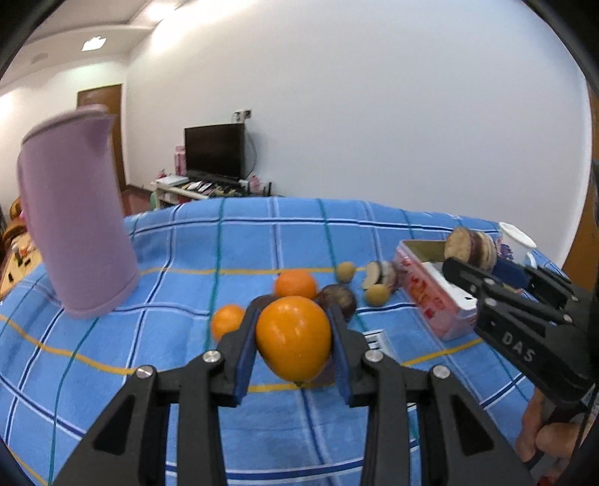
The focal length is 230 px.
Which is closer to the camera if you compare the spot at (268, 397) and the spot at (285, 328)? spot at (285, 328)
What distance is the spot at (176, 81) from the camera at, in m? 1.746
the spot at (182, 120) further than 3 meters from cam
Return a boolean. false
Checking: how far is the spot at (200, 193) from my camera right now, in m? 1.647
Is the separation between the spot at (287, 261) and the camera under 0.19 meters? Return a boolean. false
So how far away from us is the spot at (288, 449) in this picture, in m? 0.116
